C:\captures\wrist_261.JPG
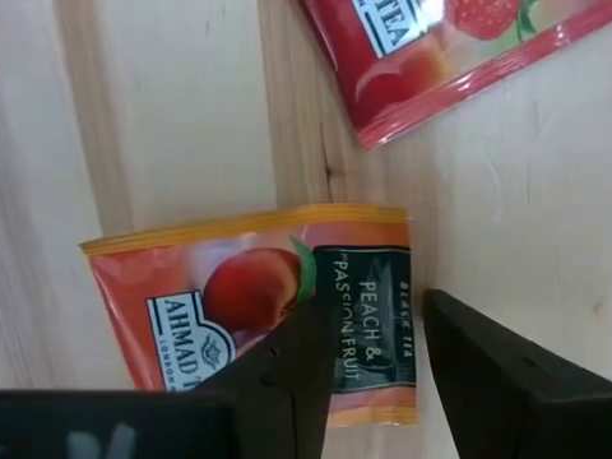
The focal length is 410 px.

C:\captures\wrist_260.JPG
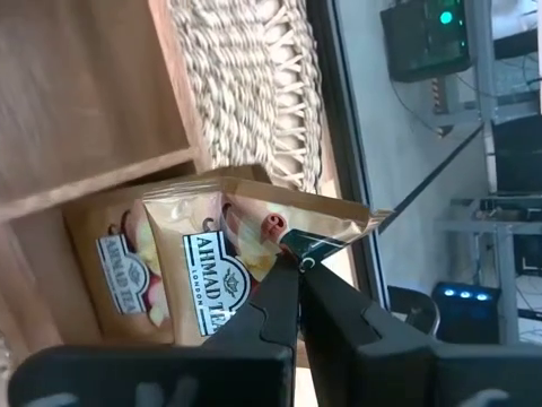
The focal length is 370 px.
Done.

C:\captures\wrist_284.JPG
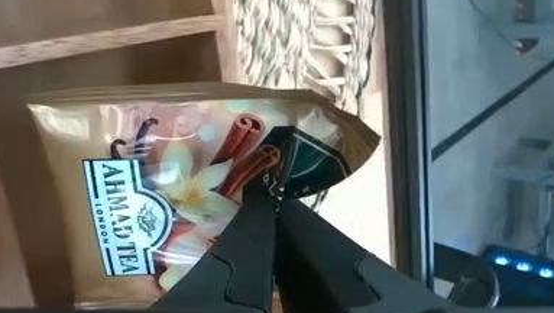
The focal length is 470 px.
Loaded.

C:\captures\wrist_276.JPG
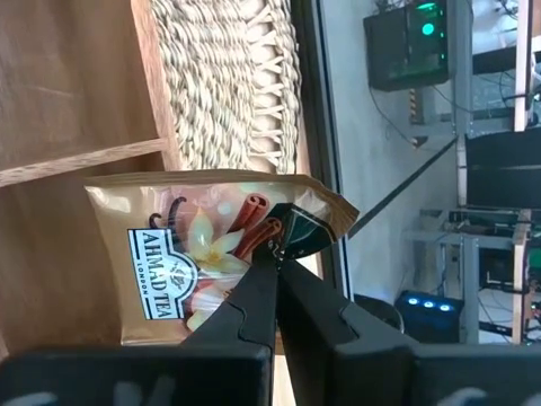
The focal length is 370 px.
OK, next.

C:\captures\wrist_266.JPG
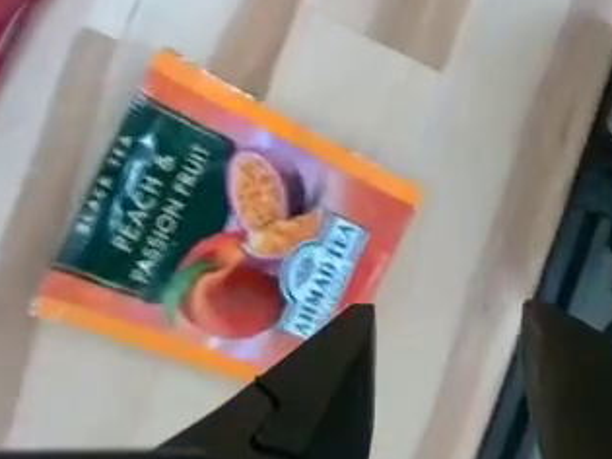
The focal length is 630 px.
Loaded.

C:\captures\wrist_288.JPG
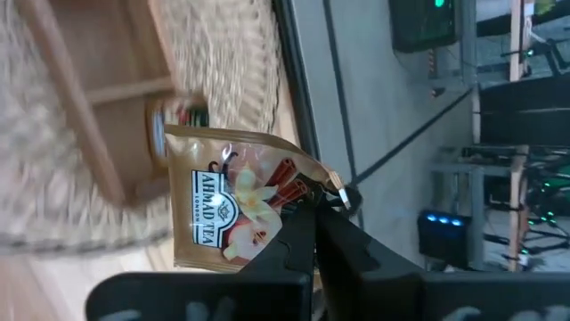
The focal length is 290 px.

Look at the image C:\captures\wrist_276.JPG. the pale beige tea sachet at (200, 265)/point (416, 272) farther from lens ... Point (416, 272)
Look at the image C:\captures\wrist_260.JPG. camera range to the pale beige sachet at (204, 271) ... 11 cm
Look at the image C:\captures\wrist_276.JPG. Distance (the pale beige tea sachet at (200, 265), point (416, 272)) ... 360 cm
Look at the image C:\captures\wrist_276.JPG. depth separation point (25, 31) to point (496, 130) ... 239 cm
